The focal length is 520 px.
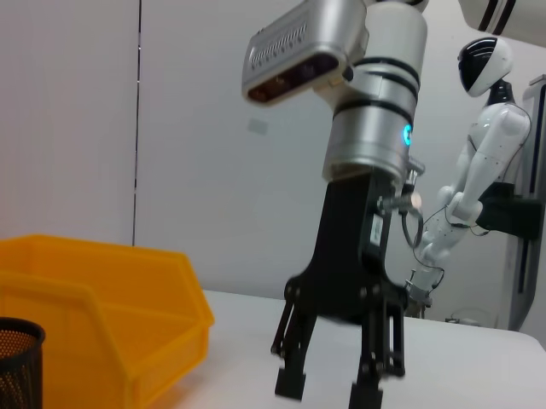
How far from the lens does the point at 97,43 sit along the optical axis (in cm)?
81.2

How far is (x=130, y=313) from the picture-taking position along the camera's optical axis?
0.505 m

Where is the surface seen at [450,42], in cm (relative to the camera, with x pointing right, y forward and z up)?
(76.3, 218.4, 68.7)

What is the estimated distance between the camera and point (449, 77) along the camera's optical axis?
2182mm

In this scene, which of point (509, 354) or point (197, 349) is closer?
point (197, 349)

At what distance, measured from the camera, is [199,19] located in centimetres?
79.7

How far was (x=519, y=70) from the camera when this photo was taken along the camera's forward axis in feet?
7.079

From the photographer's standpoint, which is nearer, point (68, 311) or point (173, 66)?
point (68, 311)

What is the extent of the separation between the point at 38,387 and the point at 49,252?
256 millimetres

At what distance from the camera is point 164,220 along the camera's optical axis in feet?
2.740

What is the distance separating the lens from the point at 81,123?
2.695ft

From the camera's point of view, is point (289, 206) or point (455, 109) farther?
point (455, 109)

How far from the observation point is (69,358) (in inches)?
15.31

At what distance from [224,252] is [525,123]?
1310mm

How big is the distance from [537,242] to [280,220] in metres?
1.408

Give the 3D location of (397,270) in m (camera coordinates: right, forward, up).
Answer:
(0.581, 2.323, -0.285)

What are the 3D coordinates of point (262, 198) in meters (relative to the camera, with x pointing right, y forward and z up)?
(-0.008, 0.803, 0.013)

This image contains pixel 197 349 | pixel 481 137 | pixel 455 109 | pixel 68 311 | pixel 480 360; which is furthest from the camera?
pixel 455 109

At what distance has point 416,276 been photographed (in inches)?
75.91

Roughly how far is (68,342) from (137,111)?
50.9 cm

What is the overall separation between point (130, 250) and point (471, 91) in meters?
1.746

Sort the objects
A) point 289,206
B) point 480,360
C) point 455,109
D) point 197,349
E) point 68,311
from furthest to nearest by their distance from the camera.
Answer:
point 455,109 → point 289,206 → point 480,360 → point 197,349 → point 68,311

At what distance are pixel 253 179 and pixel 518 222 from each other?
1.404 m
